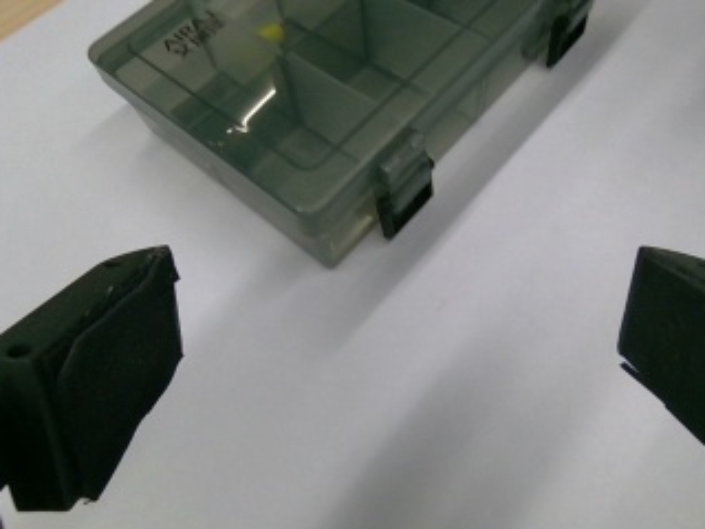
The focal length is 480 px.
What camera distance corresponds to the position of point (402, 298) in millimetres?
181

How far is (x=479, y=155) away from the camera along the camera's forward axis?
0.206m

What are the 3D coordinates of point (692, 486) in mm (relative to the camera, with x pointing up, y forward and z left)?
(-67, 142, -104)

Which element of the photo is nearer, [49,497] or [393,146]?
[49,497]

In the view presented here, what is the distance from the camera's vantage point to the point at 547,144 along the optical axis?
20.4 centimetres

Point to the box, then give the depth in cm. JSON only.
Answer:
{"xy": [320, 100], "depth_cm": 17.3}

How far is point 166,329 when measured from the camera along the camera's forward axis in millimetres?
91

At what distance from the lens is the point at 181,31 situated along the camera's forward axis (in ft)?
0.686

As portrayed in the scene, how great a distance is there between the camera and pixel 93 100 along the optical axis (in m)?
0.253

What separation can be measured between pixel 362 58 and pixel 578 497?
201 millimetres

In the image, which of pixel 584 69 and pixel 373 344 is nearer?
pixel 373 344

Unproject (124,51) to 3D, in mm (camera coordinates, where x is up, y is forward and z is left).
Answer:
(90, 204, 96)

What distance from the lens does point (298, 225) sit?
15.7 centimetres

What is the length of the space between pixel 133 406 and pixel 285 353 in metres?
0.097

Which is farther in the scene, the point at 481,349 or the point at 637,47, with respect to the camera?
the point at 637,47

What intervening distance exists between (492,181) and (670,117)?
0.085 m

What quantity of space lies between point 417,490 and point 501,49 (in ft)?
0.531

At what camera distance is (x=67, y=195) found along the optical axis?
22.5 centimetres
